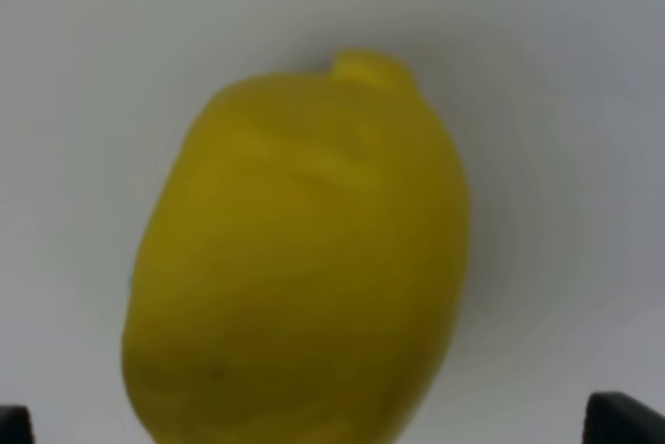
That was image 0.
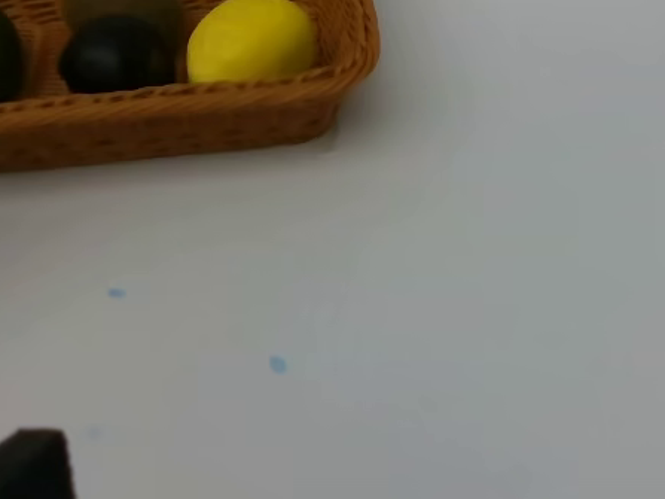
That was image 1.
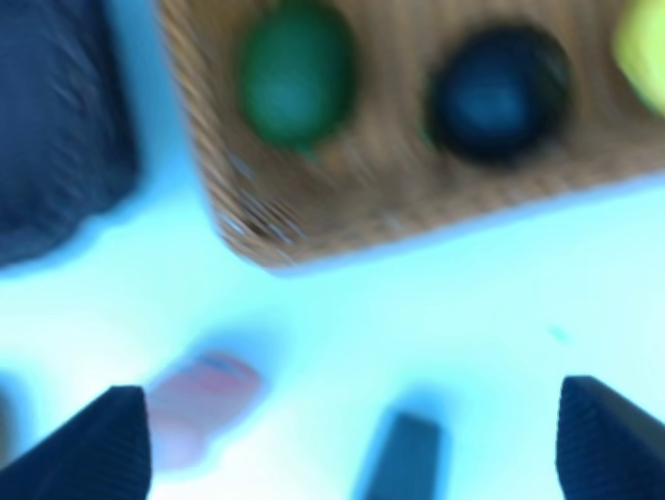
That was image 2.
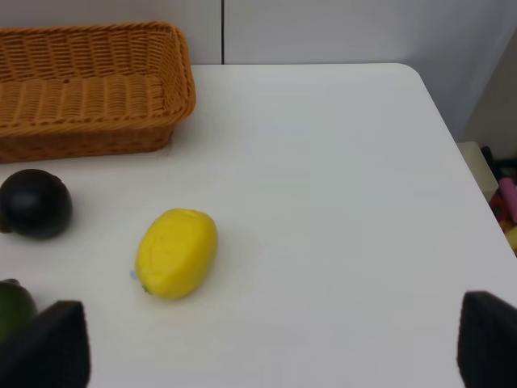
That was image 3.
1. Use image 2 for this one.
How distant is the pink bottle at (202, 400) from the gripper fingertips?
0.208m
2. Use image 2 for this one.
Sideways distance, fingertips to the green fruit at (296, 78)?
Left by 0.019m
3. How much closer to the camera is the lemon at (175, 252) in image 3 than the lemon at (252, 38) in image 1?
0.117m
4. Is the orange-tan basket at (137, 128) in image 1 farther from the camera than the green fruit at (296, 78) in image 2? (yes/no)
Yes
